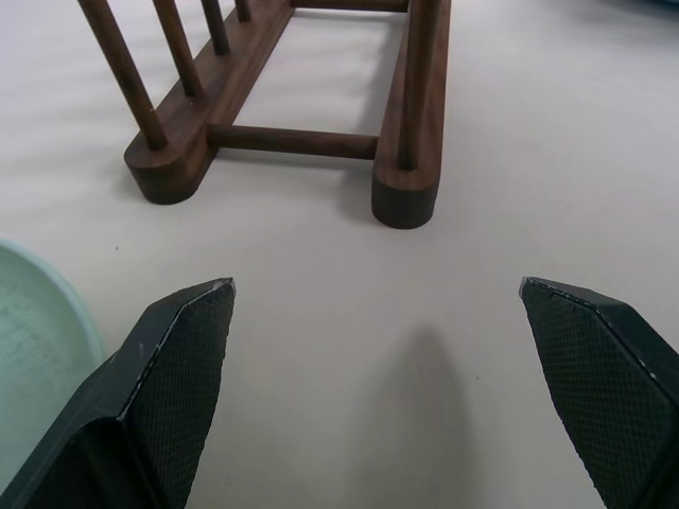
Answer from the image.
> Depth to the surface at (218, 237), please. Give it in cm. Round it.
Around 15 centimeters.
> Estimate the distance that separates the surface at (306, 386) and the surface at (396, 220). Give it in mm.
approx 65 millimeters
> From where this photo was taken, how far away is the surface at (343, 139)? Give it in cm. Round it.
The camera is 16 centimeters from the surface at (343, 139).
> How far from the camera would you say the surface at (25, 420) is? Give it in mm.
Close to 109 millimeters.
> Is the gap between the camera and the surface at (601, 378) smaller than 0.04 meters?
No.
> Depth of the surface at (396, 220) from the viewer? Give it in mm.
145 millimeters or so.
